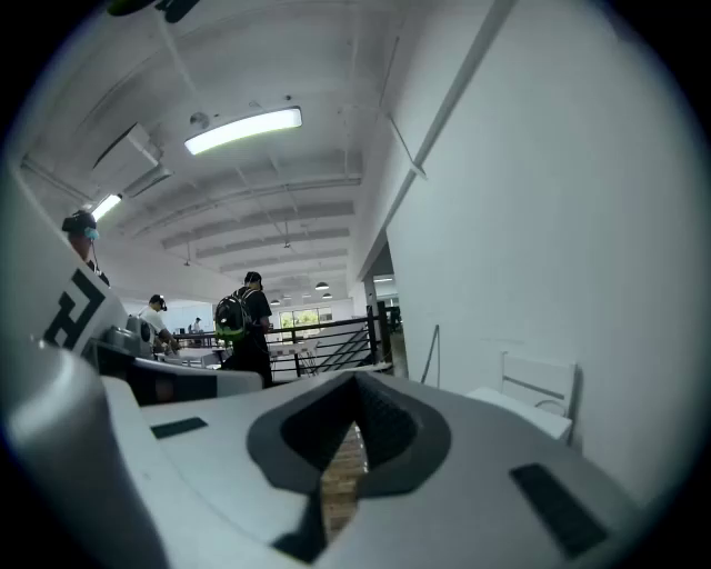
Q: From the camera's point of view, which is nearer: pixel <219, 225> or pixel <233, 200>? Tell me briefly.
A: Pixel <233, 200>, I think.
Q: Pixel <233, 266> — depth? Tell me briefly.
A: About 4.68 meters.
Q: Relative to the camera, is pixel <252, 243> farther off than pixel <261, 201>? Return a boolean.
A: True
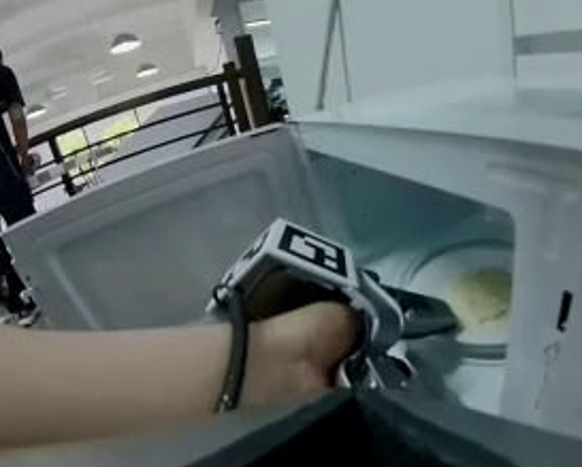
Q: From the camera's point of view, which is nearer: pixel <499, 346> or pixel <474, 26>? Tell me briefly.
A: Pixel <499, 346>, I think.
Q: Pixel <114, 256> — depth? Tell me briefly.
A: About 0.35 meters.
Q: Relative to the camera, is pixel <231, 5> farther off than pixel <156, 180>? Return a boolean.
A: True
